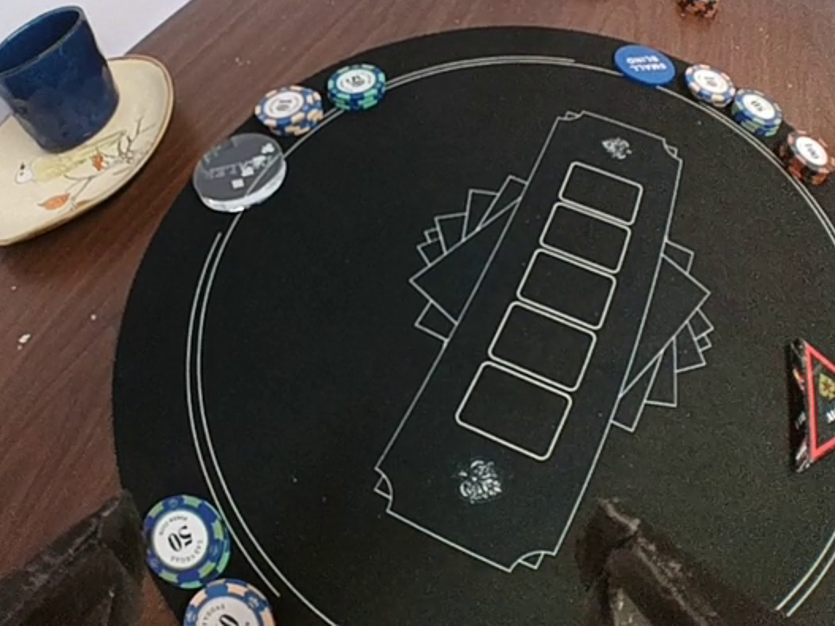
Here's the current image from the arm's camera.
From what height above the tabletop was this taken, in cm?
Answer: 23.5 cm
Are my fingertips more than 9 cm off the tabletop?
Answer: yes
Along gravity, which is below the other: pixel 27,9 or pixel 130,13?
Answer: pixel 130,13
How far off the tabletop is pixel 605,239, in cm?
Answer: 0.0 cm
